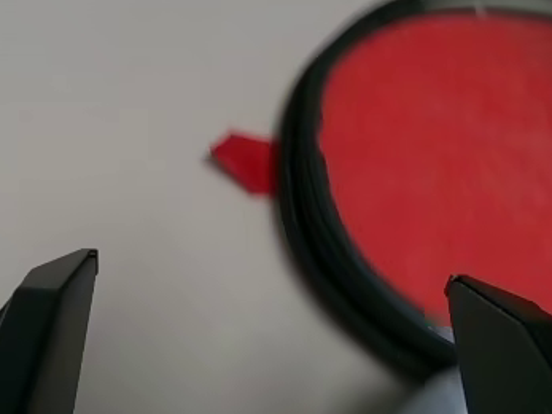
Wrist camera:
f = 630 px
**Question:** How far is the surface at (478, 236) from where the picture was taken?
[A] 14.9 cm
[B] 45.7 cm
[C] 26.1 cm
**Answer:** [C]

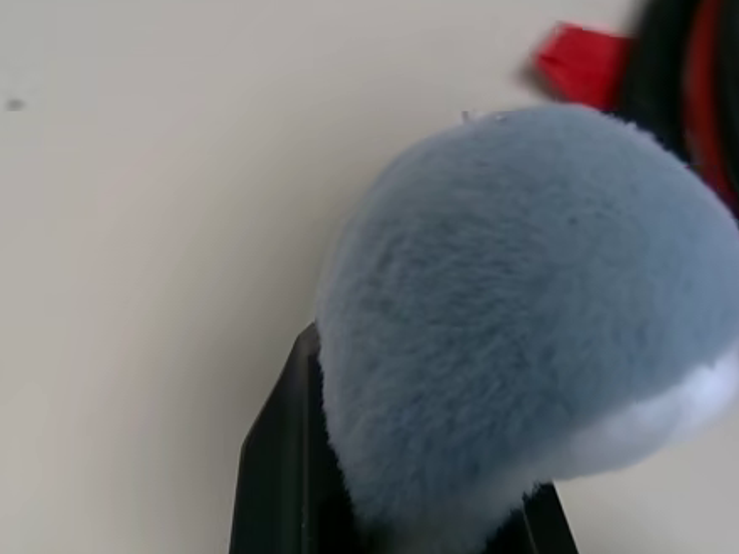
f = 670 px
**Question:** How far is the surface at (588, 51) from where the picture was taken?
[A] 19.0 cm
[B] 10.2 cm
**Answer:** [A]

